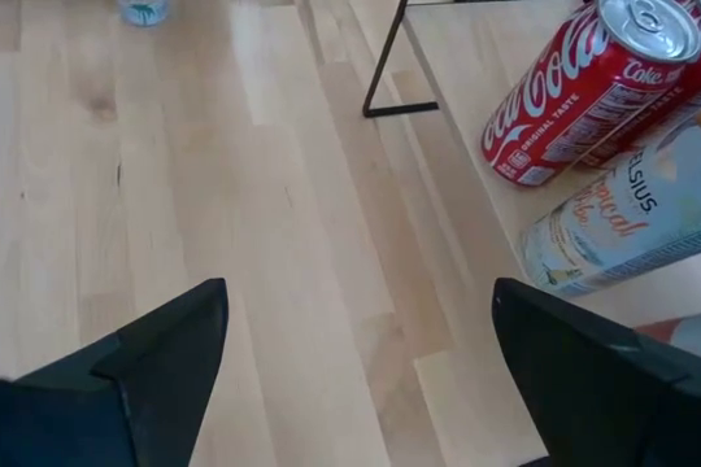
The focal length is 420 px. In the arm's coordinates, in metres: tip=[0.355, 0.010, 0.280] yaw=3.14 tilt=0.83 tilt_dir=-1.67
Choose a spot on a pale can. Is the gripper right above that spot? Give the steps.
Pale can: pixel (635, 213)
Where the gripper would land: (297, 403)
Error right in the picture ≈ 0.147 m
Error up in the picture ≈ 0.067 m
Picture right, in the arm's axes = (cos(yaw), sin(yaw)) = (cos(3.14), sin(3.14)) = (-1.000, 0.002)
Picture up, in the arm's axes = (-sin(yaw), cos(yaw)) = (-0.002, -1.000)
Move = error right × picture right + error up × picture up = 0.147 × (-1.000, 0.002) + 0.067 × (-0.002, -1.000) = (-0.147, -0.067) m
Goal = tip + move = (0.355, 0.010) + (-0.147, -0.067) = (0.208, -0.057) m
Distance to move = √((-0.147)² + (-0.067)²) = 0.162 m
Lined up (within 0.02 m)? 0.162 ≥ 0.02, so no
